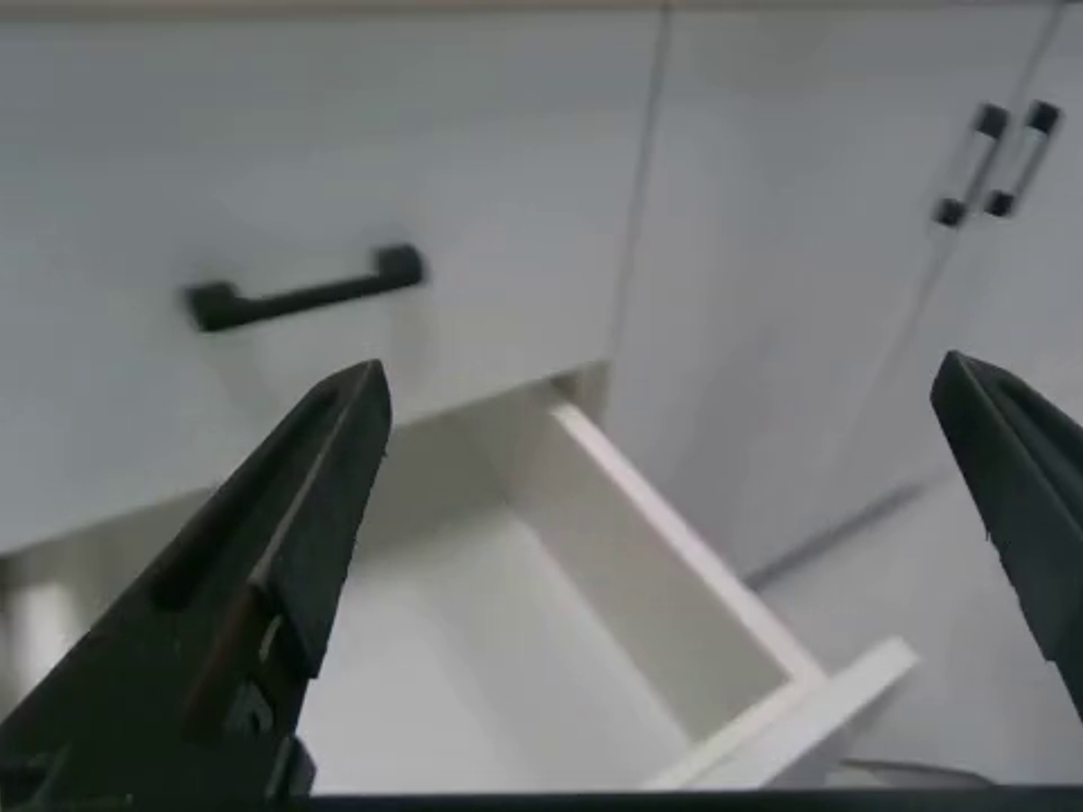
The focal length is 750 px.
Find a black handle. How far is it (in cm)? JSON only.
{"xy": [219, 305], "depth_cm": 31.2}
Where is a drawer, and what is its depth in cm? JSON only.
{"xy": [141, 159], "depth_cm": 27.6}
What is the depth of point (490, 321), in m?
0.431
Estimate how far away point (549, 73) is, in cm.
35.3
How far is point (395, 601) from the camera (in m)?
0.526
